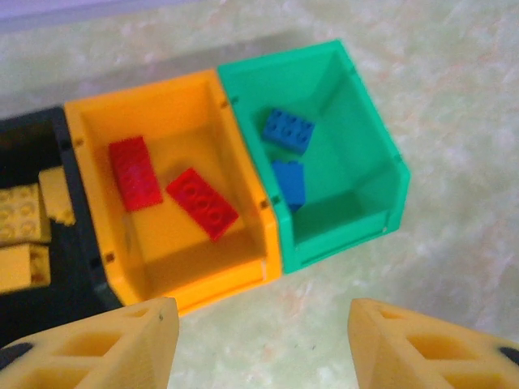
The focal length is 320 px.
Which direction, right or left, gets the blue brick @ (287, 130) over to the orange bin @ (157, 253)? left
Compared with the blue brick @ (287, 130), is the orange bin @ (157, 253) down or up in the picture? down
